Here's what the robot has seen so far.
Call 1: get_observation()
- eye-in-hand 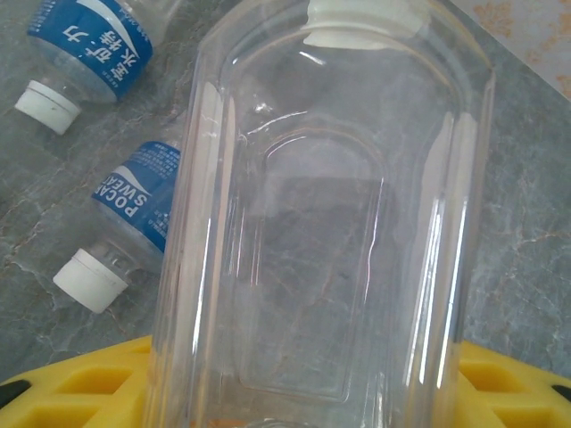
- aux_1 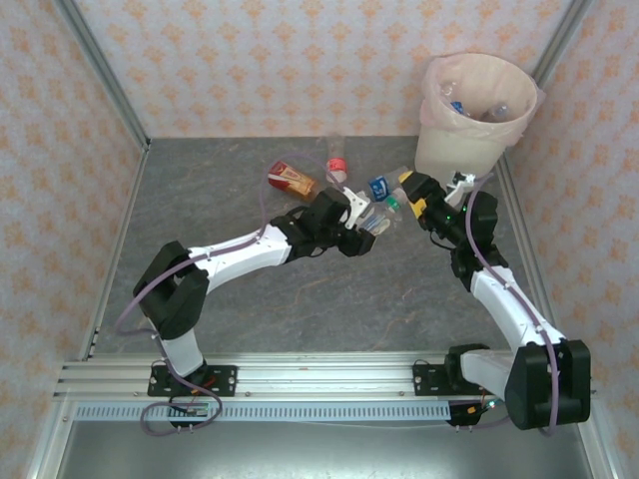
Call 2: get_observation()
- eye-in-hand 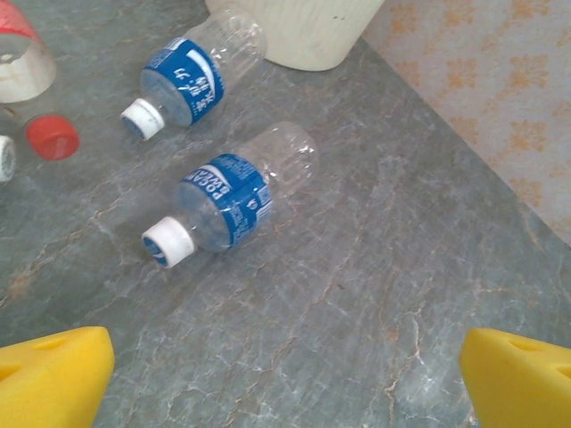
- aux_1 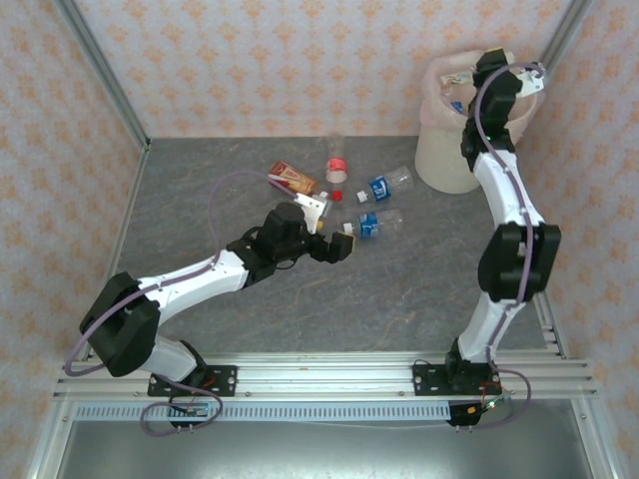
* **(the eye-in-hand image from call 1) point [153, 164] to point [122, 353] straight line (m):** 0.127
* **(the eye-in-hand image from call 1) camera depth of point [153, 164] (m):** 0.183
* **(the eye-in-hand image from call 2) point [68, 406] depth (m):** 0.077
